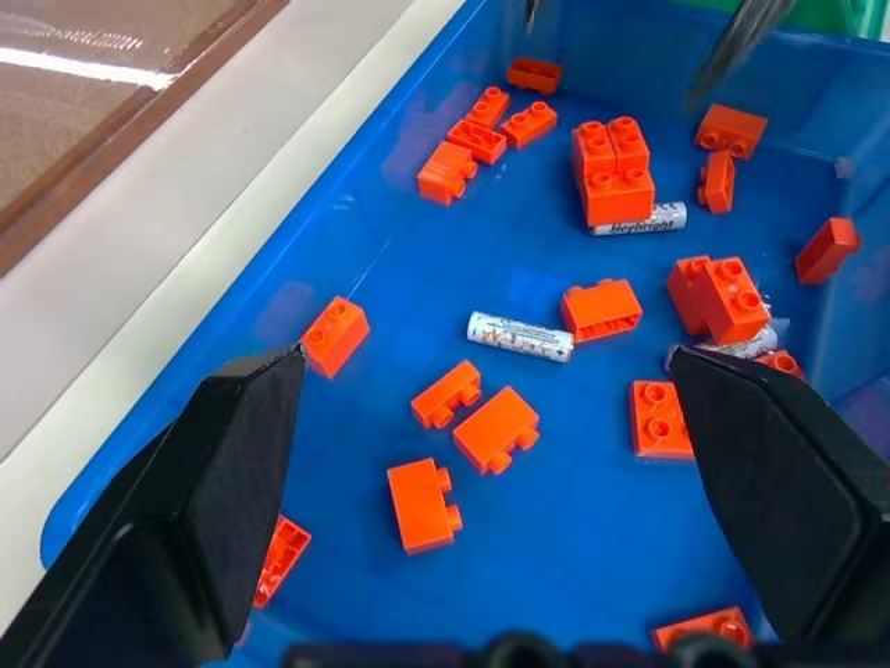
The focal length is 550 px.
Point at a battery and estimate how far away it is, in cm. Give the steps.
Pixel: (519, 337)
Opposite edges: (467, 325), (573, 349)
Span in the image = sqrt((573 - 467)**2 + (349 - 325)**2) = 109 px
Physical span ~ 4.5 cm
Depth = focal length * physical span / span in the image = 550 * 4.5 / 109 = 22.7 cm
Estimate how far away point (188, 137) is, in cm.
33.3
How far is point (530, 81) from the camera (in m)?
0.320
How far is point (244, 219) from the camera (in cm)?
29.3
